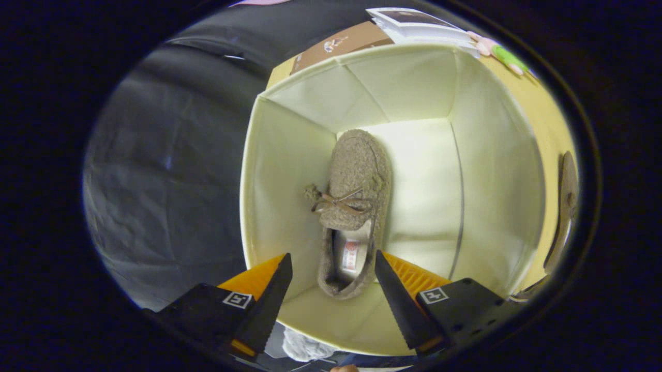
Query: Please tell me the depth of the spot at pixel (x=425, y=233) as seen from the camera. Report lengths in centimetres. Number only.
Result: 18.7
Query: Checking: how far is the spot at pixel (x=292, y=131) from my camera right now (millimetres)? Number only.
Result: 189
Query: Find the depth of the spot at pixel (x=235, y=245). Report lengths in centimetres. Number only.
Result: 49.8
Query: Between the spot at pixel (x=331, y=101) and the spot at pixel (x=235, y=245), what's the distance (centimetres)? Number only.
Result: 58.5
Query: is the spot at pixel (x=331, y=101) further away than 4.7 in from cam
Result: yes
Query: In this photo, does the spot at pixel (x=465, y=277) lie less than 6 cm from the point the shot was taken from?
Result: no
